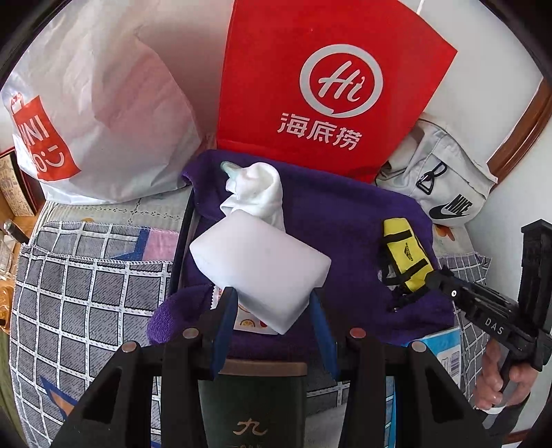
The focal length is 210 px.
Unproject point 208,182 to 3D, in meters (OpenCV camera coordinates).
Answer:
(-0.069, -0.061, 0.215)

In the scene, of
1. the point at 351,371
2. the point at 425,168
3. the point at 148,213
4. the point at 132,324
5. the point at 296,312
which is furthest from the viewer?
the point at 425,168

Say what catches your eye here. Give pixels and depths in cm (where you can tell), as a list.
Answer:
- dark green box (251, 403): 10.2 cm
- purple towel (345, 220): 26.6 cm
- red paper bag (320, 90): 16.3 cm
- white sponge block (259, 267): 11.3 cm
- white Miniso bag (90, 114)
- white glove (257, 192): 17.3 cm

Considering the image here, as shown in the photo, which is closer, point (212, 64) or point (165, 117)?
point (165, 117)

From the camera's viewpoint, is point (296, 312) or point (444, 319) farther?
point (444, 319)

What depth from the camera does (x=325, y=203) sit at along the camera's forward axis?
0.889 feet

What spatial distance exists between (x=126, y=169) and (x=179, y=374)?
0.186m

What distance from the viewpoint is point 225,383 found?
10.6 cm

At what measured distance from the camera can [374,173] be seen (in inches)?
10.44

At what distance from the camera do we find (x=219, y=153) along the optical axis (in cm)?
22.5

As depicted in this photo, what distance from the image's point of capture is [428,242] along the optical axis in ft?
0.847

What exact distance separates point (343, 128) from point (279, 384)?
0.804 ft

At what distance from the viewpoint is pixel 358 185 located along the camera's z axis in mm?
267

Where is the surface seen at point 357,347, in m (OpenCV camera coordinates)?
(0.031, 0.040, 0.066)

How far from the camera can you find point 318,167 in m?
0.256

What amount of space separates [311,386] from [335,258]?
14.3cm

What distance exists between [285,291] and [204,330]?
49 mm

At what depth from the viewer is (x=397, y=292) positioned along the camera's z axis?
0.226 metres
